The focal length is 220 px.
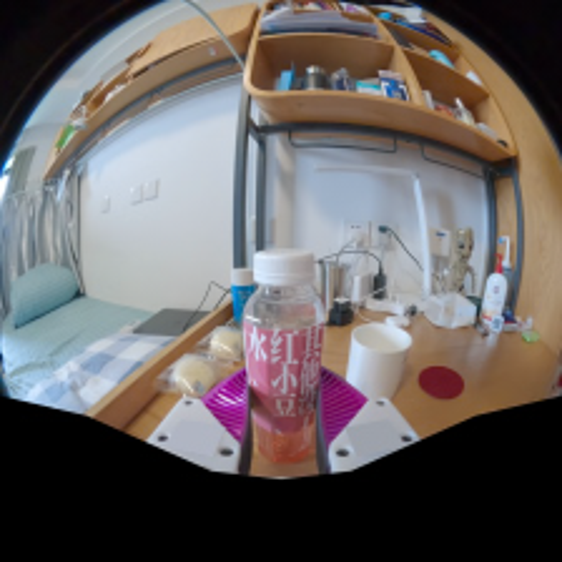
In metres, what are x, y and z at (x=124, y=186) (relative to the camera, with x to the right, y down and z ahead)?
(-0.743, -0.439, 0.757)

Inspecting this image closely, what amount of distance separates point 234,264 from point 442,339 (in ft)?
1.613

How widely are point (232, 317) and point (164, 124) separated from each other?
0.885 m

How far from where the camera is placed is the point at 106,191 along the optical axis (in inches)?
30.90

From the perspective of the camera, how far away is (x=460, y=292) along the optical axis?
1.535ft

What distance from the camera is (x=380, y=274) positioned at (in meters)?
0.536

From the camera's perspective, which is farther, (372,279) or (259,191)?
(259,191)

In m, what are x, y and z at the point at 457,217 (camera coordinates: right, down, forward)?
(0.593, -0.213, 0.532)

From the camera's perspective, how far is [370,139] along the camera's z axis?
0.509 m

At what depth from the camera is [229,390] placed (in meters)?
0.112

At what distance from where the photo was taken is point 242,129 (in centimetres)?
41.2

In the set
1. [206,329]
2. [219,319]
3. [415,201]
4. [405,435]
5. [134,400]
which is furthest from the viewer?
[415,201]

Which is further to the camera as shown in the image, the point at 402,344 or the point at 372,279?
the point at 372,279

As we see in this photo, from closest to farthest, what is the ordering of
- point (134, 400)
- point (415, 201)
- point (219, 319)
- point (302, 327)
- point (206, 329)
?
point (302, 327) < point (134, 400) < point (206, 329) < point (219, 319) < point (415, 201)

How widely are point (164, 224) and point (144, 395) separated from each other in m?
0.714

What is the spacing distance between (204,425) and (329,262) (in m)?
0.494

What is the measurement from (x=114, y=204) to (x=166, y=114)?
50.2cm

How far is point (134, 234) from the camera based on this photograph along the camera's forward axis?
0.790m

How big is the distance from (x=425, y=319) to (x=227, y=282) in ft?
2.055

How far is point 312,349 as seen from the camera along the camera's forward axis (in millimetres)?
108

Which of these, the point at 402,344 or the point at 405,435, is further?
the point at 402,344

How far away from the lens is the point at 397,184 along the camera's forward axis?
1.834 ft

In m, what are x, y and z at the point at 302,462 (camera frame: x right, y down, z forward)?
(0.019, 0.170, 0.149)
